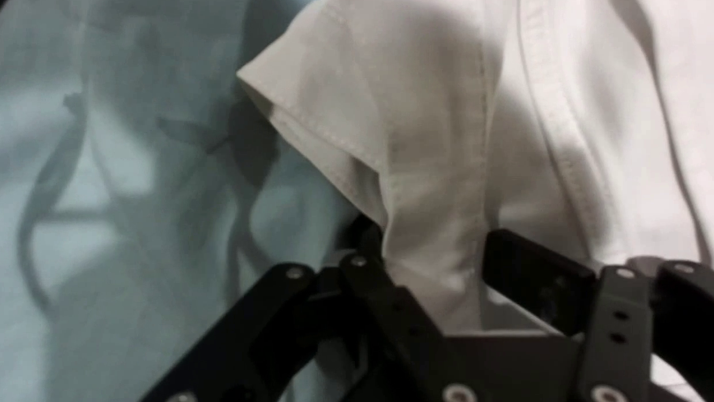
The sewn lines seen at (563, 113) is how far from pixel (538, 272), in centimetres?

Best guess: 5.6 cm.

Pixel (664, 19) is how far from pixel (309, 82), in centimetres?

Best guess: 13.2 cm.

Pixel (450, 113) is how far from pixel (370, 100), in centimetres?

Best guess: 2.7 cm.

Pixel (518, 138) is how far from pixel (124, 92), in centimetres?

Best guess: 17.5 cm.

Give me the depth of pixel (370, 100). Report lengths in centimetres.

The depth is 14.5 cm.

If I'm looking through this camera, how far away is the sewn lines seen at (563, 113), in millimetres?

Somewhere near 145 mm.

